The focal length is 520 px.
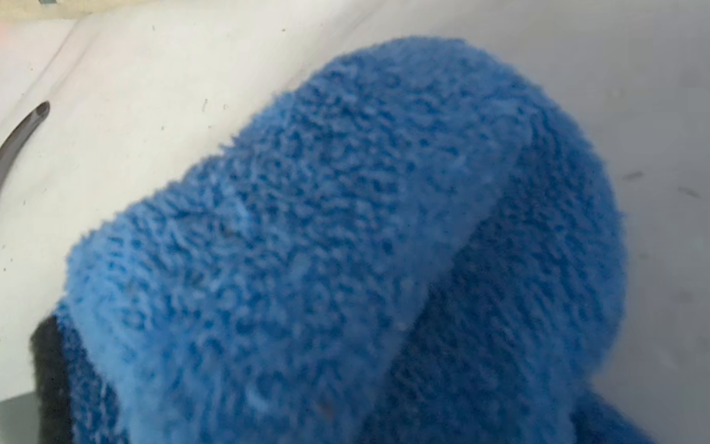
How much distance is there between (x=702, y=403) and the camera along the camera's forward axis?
11.5 centimetres

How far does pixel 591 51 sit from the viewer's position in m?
0.13

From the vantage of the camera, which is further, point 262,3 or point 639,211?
point 262,3

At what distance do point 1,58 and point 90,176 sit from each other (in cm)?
15.4

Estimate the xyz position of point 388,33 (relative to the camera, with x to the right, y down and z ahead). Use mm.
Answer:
(9, -51, 151)

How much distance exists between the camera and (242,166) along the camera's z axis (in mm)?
72

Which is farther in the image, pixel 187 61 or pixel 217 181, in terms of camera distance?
pixel 187 61

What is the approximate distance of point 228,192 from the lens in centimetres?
7.1

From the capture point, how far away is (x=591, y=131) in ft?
0.41

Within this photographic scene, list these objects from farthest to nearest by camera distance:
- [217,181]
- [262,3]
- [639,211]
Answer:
[262,3] → [639,211] → [217,181]

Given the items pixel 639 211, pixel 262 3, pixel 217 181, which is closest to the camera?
pixel 217 181

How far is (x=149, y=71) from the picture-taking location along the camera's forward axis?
0.676ft

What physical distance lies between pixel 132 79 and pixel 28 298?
0.11 meters

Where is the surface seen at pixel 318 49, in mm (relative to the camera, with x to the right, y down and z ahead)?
(-12, -51, 163)

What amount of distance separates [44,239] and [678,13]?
0.24 metres

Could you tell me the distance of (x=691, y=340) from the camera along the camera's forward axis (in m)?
0.12

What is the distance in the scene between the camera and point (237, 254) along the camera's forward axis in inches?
2.62

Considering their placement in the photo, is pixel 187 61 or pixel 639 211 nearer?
pixel 639 211

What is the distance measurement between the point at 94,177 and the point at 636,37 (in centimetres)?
19.8

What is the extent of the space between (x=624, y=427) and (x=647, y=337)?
0.76 inches

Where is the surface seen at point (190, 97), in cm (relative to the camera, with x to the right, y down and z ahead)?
(-6.3, -4.4, 19.1)

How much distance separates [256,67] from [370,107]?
111 millimetres

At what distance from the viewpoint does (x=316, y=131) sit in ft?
0.24
